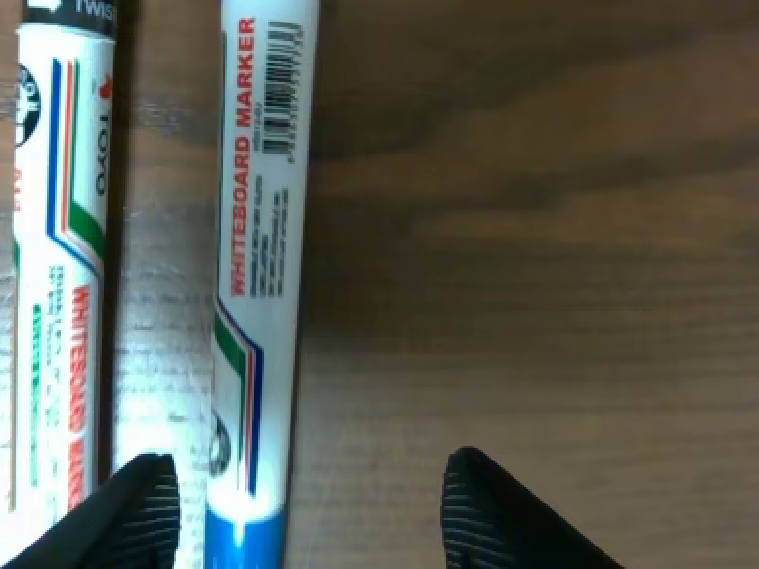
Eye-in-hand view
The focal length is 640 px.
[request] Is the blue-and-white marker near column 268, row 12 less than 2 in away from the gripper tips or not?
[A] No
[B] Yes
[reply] A
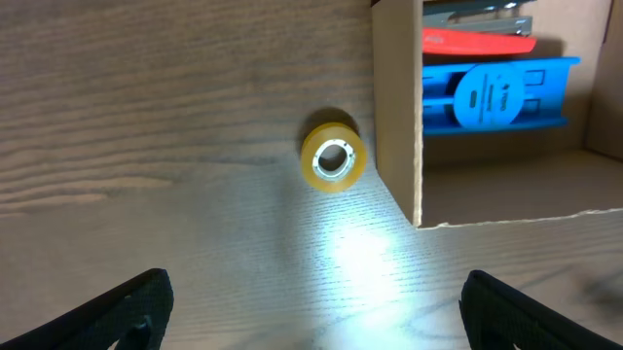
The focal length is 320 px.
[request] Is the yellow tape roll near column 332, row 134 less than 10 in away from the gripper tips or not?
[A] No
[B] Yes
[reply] B
